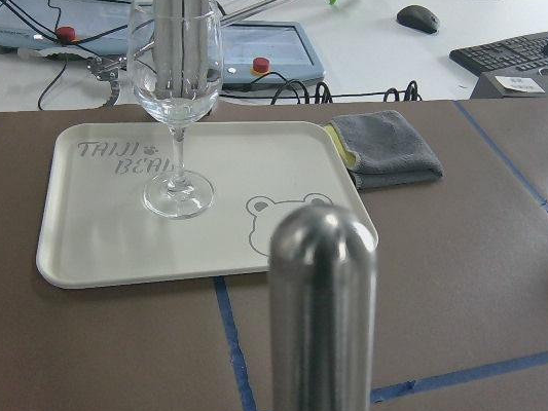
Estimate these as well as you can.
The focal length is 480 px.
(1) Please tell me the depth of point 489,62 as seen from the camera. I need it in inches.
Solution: 40in
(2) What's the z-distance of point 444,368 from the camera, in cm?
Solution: 38cm
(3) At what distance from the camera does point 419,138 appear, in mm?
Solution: 596mm
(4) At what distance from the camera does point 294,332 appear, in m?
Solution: 0.09m
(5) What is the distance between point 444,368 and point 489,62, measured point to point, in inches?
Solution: 33in
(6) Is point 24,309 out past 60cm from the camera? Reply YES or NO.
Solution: NO
